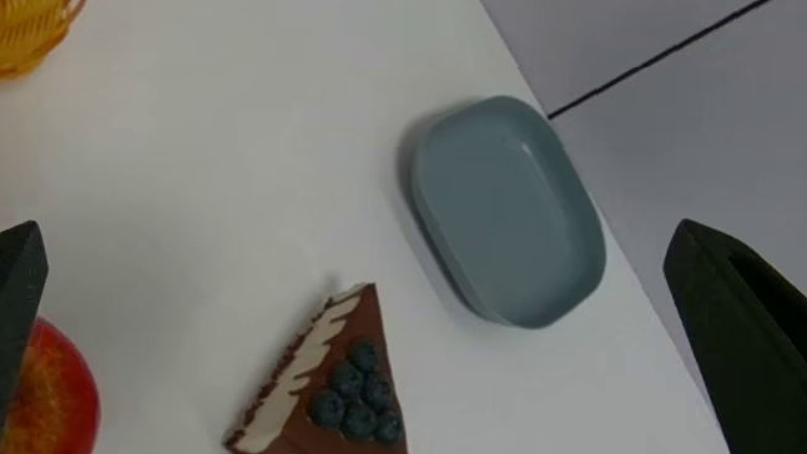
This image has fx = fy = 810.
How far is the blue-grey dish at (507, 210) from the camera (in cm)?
47.9
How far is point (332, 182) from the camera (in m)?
0.43
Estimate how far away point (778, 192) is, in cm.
46.6
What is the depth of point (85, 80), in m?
0.37
